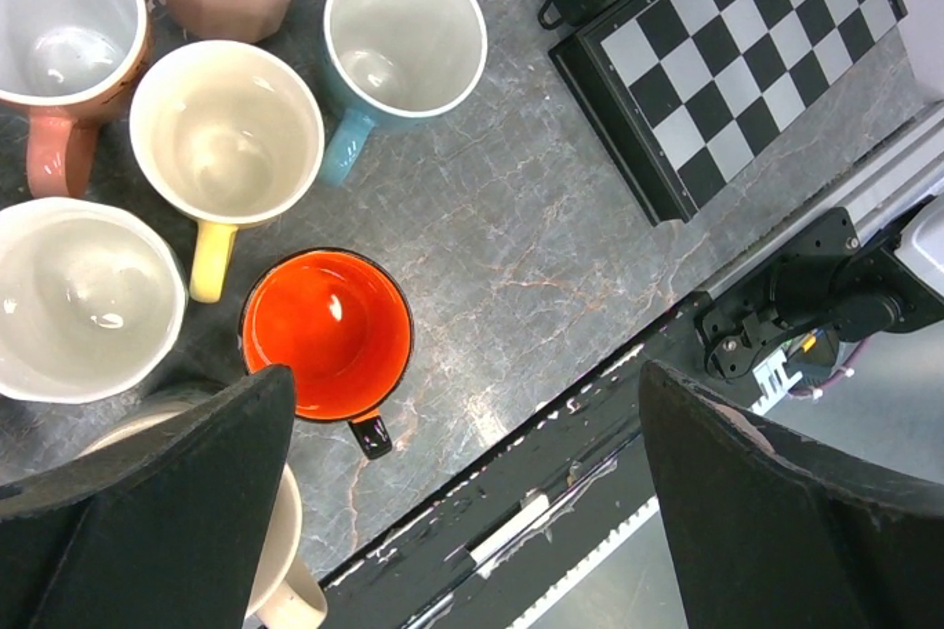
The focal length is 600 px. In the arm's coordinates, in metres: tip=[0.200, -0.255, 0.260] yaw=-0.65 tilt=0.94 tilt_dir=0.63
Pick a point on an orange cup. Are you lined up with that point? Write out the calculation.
Orange cup: pixel (326, 312)
Where the gripper would land if lowered vertically: (330, 330)
Gap right in the image ≈ -0.001 m
Gap up in the image ≈ 0.010 m
Image right, in the arm's axes = (cos(yaw), sin(yaw)) = (cos(-0.65), sin(-0.65)) = (0.796, -0.605)
Image up, in the arm's axes = (-sin(yaw), cos(yaw)) = (0.605, 0.796)
Move = gap right * image right + gap up * image up = -0.001 * (0.796, -0.605) + 0.010 * (0.605, 0.796) = (0.005, 0.009) m
Target = tip + move = (0.200, -0.255) + (0.005, 0.009) = (0.205, -0.246) m
Distance to move = sqrt(0.005^2 + 0.009^2) = 0.010 m
Lined up (within 0.02 m)? 0.010 < 0.02, so yes
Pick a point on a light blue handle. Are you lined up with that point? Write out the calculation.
Light blue handle: pixel (354, 128)
Where the gripper would land if lowered vertically: (330, 330)
Gap right in the image ≈ 0.003 m
Gap up in the image ≈ 0.102 m
Image right, in the arm's axes = (cos(yaw), sin(yaw)) = (cos(-0.65), sin(-0.65)) = (0.796, -0.605)
Image up, in the arm's axes = (-sin(yaw), cos(yaw)) = (0.605, 0.796)
Move = gap right * image right + gap up * image up = 0.003 * (0.796, -0.605) + 0.102 * (0.605, 0.796) = (0.064, 0.079) m
Target = tip + move = (0.200, -0.255) + (0.064, 0.079) = (0.264, -0.176) m
Distance to move = sqrt(0.064^2 + 0.079^2) = 0.102 m
Lined up (within 0.02 m)? 0.102 >= 0.02, so no
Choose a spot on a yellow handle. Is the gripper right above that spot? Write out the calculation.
Yellow handle: pixel (215, 235)
Where the gripper would land if lowered vertically: (330, 330)
Gap right in the image ≈ -0.061 m
Gap up in the image ≈ 0.048 m
Image right, in the arm's axes = (cos(yaw), sin(yaw)) = (cos(-0.65), sin(-0.65)) = (0.796, -0.605)
Image up, in the arm's axes = (-sin(yaw), cos(yaw)) = (0.605, 0.796)
Move = gap right * image right + gap up * image up = -0.061 * (0.796, -0.605) + 0.048 * (0.605, 0.796) = (-0.020, 0.075) m
Target = tip + move = (0.200, -0.255) + (-0.020, 0.075) = (0.180, -0.180) m
Distance to move = sqrt((-0.020)^2 + 0.075^2) = 0.078 m
Lined up (within 0.02 m)? 0.078 >= 0.02, so no
